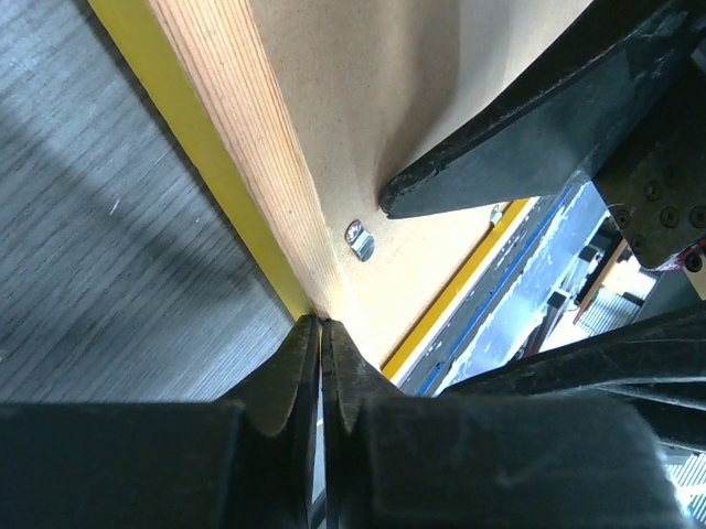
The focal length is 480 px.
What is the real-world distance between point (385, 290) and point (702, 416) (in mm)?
108

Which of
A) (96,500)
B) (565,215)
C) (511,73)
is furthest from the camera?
(565,215)

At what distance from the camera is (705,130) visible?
12.6cm

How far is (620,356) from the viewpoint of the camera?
0.100 meters

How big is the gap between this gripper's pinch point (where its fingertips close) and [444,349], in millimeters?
276

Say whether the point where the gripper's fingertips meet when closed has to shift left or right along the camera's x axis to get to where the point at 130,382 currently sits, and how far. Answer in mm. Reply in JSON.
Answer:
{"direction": "left", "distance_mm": 46}

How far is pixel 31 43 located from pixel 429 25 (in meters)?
0.102

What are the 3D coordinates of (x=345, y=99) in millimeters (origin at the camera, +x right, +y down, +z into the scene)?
(-2, -41, 119)

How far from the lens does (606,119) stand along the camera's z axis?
136mm

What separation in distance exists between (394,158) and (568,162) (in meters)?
0.054

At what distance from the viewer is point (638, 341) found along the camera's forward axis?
0.099 meters

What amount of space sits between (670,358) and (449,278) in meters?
0.170

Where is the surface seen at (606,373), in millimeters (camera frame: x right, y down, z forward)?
(52, 22, 101)

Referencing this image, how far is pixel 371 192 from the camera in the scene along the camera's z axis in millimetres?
151

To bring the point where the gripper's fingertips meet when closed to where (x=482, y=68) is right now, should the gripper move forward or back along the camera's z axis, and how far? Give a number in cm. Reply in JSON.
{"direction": "forward", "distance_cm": 2.6}

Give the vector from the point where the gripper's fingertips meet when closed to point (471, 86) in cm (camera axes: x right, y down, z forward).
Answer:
(5.4, -8.3, 2.4)

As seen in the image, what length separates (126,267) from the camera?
100 millimetres

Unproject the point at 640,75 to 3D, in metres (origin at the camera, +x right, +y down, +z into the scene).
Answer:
(0.071, -0.047, 0.122)

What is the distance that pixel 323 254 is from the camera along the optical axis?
0.125 m

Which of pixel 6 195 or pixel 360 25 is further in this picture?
pixel 360 25

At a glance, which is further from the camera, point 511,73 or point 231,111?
point 511,73

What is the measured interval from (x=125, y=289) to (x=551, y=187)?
135 mm

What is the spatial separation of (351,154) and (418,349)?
0.490 feet

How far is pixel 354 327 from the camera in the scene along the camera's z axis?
0.167 meters

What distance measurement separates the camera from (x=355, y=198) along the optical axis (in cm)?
14.5

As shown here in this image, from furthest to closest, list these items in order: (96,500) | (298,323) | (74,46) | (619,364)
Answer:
(298,323) > (619,364) > (74,46) > (96,500)

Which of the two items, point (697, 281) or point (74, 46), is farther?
point (697, 281)
